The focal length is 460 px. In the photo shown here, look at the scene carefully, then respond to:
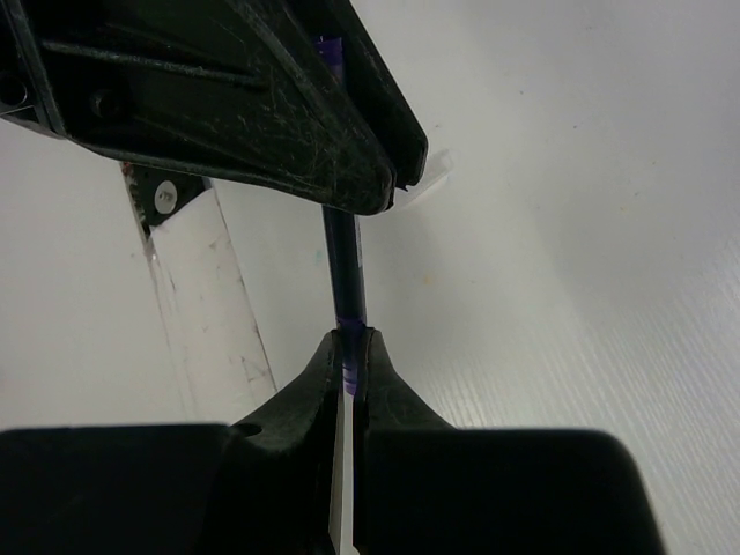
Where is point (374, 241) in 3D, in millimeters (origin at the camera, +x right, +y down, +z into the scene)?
(1, -26, 305)

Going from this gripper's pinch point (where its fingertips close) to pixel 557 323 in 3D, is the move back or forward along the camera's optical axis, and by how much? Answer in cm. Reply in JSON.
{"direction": "forward", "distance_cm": 9.7}

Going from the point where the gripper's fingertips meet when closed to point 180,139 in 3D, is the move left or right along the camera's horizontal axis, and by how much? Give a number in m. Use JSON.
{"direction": "left", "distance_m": 0.041}

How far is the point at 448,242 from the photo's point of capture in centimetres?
27.9

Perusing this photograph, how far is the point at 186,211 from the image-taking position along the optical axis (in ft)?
1.32

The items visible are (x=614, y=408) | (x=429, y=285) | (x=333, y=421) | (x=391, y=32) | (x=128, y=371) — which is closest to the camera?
(x=333, y=421)

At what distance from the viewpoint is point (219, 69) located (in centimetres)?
9.3

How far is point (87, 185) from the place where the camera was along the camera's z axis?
1.602 ft

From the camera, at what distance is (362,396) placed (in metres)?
0.09

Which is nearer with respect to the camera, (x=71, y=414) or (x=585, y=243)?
(x=585, y=243)

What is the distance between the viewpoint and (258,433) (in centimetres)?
6.9

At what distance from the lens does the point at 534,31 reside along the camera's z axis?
0.26m

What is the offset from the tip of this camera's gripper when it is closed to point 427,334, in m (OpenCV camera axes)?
(0.039, 0.014, 0.134)

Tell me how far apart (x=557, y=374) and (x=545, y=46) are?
7.21 inches

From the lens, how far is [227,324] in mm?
371

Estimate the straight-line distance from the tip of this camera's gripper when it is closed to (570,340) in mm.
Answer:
145

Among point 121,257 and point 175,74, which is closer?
point 175,74

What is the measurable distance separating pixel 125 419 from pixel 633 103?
0.48m

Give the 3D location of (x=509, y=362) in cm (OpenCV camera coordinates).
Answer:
(7.7, 4.6, 25.8)

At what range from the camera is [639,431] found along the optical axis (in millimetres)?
224

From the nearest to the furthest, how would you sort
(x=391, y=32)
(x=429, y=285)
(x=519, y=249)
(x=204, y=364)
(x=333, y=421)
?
(x=333, y=421)
(x=519, y=249)
(x=429, y=285)
(x=391, y=32)
(x=204, y=364)

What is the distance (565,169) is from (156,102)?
21.2 centimetres

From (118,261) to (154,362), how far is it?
114mm

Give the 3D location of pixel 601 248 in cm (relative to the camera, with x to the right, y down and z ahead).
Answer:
(12.0, -1.7, 23.7)

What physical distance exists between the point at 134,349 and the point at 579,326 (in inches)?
15.36

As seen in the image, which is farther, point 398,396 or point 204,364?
point 204,364

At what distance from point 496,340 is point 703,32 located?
0.603ft
